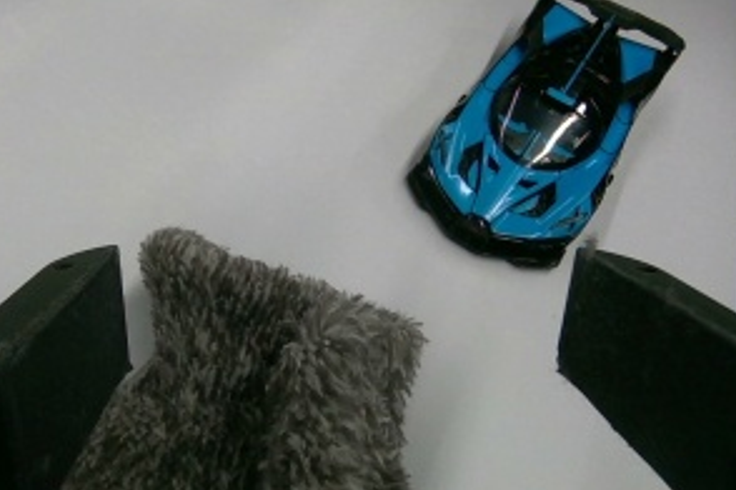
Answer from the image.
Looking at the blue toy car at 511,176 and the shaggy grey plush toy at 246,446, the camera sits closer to the shaggy grey plush toy.
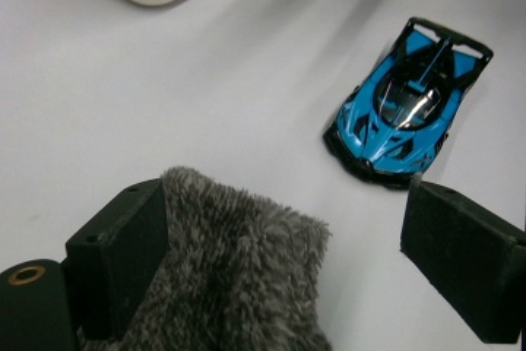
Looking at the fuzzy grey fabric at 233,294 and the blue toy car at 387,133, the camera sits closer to the fuzzy grey fabric.
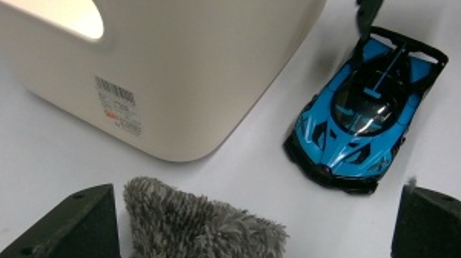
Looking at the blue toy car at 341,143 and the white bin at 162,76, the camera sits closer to the white bin.
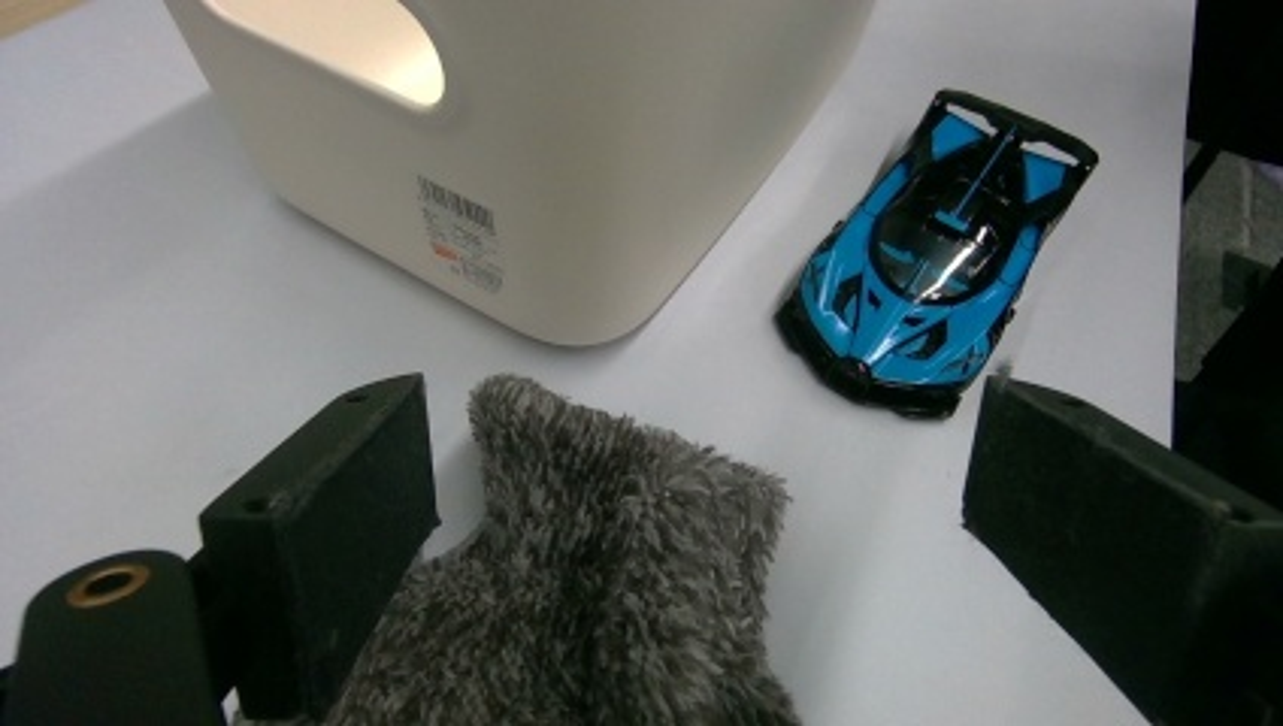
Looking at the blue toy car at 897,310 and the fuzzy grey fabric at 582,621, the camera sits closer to the fuzzy grey fabric.
